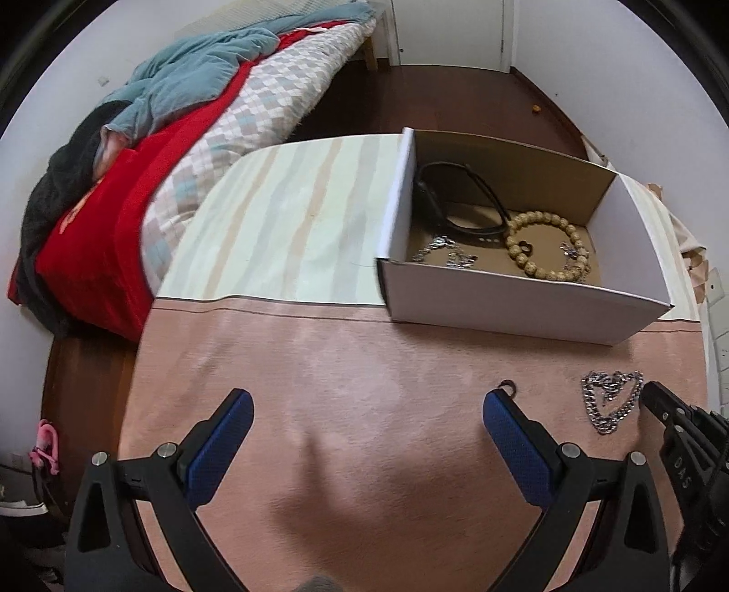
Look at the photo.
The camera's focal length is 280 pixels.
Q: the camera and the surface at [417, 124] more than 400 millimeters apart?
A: Yes
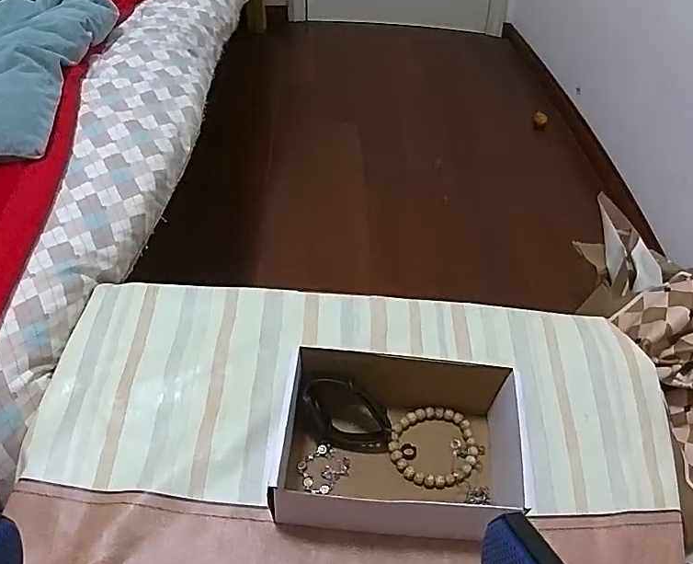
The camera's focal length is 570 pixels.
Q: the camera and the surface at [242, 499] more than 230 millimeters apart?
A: Yes
